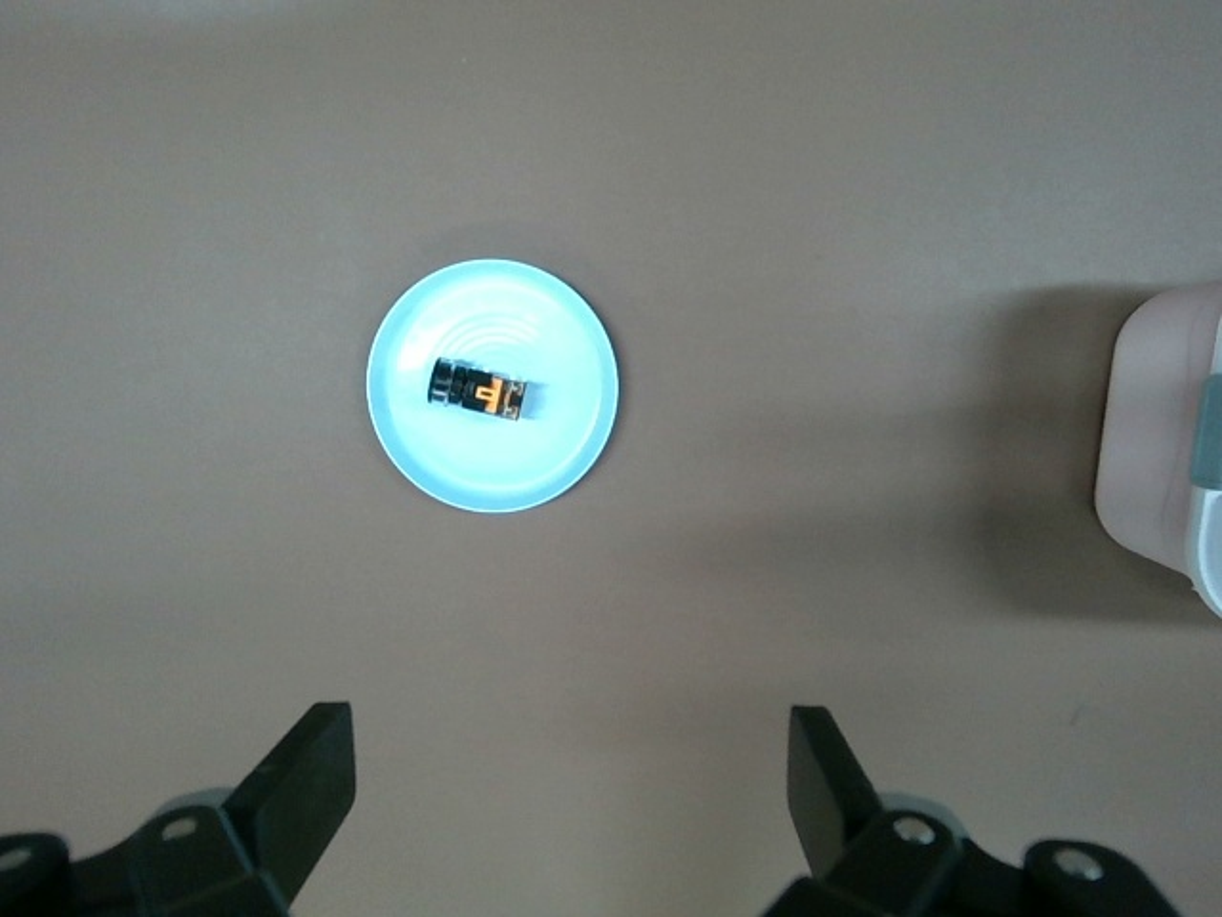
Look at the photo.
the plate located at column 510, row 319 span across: 19 centimeters.
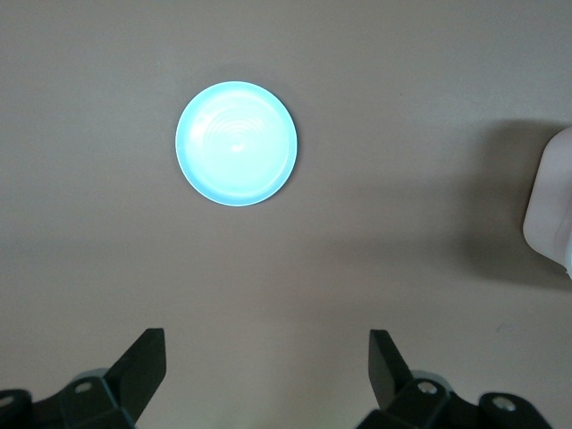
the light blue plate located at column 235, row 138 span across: 18 centimeters.
